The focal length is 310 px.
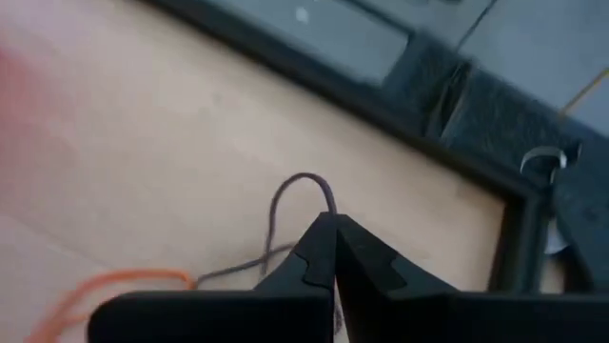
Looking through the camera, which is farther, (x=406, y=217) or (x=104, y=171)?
(x=406, y=217)

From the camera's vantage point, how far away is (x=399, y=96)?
23.6cm

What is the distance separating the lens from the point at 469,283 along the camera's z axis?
207mm

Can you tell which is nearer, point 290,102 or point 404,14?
point 290,102

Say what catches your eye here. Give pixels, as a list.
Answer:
- thin dark brown rubber band [284, 206]

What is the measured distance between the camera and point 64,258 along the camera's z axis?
0.540 feet

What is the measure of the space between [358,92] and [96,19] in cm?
19.1

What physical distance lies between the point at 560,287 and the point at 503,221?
53mm

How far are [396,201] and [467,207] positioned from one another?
5.6cm

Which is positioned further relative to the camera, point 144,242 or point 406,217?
point 406,217

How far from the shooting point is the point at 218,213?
0.19m

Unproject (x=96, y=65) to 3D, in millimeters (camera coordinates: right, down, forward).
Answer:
(-139, -72, 204)

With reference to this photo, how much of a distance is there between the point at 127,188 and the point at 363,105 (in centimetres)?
16.2

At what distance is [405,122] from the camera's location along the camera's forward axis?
220 millimetres

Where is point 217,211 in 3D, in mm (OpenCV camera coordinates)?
(-54, 24, 189)

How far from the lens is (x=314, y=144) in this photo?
21.7 cm

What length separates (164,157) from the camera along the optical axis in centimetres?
19.3

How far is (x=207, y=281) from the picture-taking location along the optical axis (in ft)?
0.57
